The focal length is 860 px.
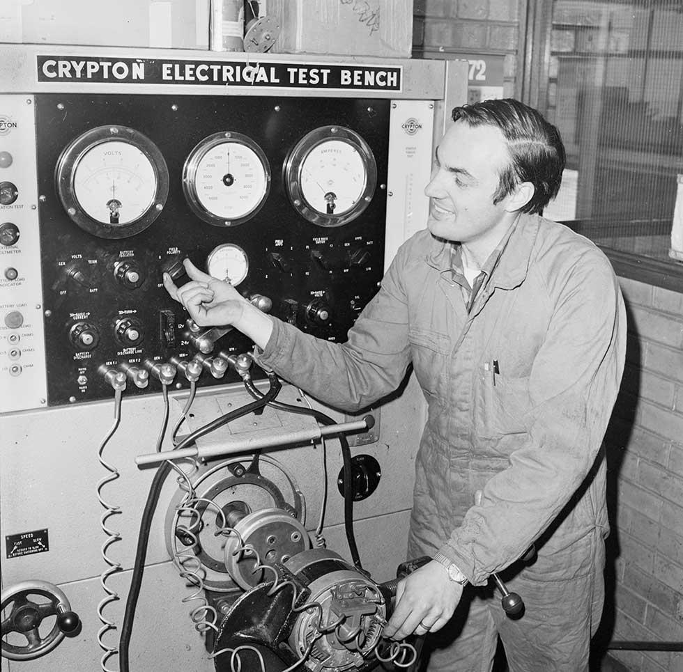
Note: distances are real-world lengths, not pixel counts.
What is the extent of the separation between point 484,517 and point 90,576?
831 mm

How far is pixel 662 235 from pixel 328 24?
139cm

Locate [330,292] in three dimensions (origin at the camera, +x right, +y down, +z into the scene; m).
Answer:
(-0.02, -0.10, 2.00)

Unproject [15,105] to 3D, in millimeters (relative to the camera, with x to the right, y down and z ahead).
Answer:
(-588, -417, 1559)

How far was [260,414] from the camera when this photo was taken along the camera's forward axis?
189 centimetres

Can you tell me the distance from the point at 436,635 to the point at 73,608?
91 centimetres

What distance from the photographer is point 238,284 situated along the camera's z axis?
187cm

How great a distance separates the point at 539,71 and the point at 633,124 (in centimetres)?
56

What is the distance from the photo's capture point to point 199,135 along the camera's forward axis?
175 centimetres

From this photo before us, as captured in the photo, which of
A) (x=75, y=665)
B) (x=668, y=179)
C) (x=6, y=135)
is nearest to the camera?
(x=6, y=135)

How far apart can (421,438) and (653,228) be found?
1.14 m

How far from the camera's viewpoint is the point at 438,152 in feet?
6.15

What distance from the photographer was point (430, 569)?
1634mm

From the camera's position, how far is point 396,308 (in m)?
2.00

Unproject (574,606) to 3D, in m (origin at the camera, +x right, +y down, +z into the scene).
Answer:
(0.53, 0.62, 1.97)

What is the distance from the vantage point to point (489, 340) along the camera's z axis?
73.2 inches

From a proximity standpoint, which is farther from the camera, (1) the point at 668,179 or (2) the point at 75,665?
(1) the point at 668,179

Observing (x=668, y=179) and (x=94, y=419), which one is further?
(x=668, y=179)

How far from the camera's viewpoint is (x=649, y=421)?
2713mm

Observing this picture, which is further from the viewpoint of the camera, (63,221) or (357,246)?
(357,246)

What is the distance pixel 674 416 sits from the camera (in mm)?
2619

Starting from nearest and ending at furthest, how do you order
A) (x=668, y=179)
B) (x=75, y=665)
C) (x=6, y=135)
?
(x=6, y=135), (x=75, y=665), (x=668, y=179)

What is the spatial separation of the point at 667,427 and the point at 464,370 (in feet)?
3.54
